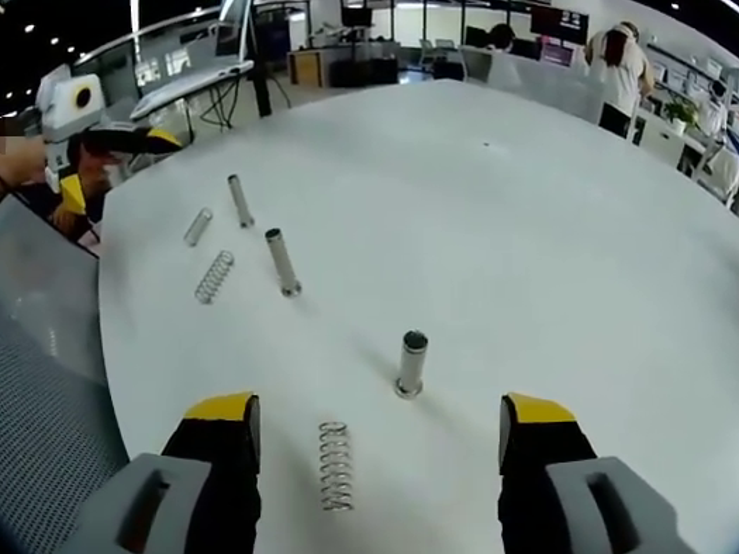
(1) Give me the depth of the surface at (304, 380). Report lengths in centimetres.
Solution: 18.0 centimetres.
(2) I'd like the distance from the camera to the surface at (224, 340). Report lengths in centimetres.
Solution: 20.0 centimetres.
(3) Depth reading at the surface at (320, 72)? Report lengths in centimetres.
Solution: 412.0 centimetres.
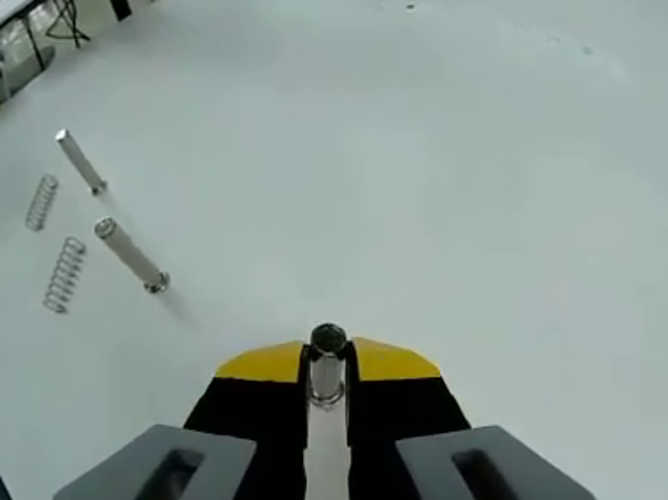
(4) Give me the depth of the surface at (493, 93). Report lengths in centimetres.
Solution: 26.9 centimetres.
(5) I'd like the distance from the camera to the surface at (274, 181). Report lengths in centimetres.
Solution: 24.0 centimetres.
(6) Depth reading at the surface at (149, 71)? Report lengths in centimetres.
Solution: 36.1 centimetres.
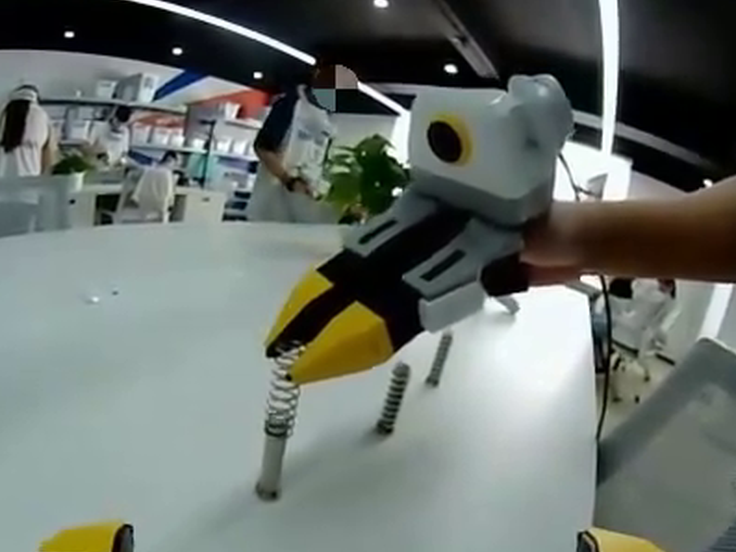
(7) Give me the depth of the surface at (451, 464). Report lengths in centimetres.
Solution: 26.4 centimetres.
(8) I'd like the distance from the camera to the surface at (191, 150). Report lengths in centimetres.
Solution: 405.8 centimetres.
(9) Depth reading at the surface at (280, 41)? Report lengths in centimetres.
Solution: 440.8 centimetres.
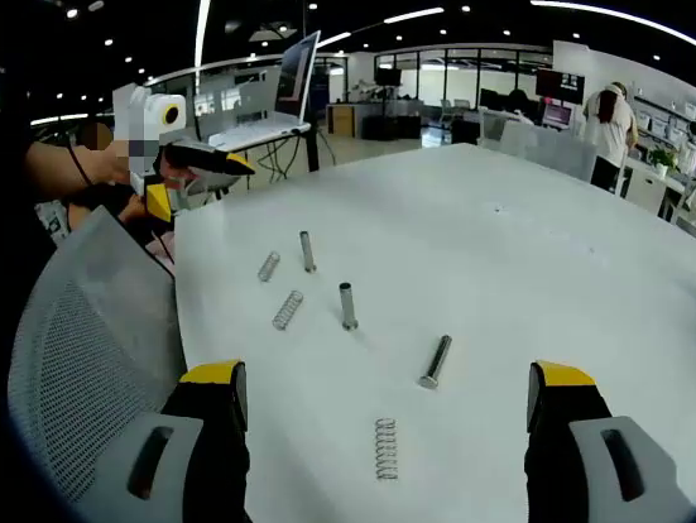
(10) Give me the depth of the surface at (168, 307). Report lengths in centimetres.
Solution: 29.9 centimetres.
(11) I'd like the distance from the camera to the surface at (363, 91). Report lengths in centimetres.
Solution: 403.2 centimetres.
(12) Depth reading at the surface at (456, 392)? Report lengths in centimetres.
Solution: 18.2 centimetres.
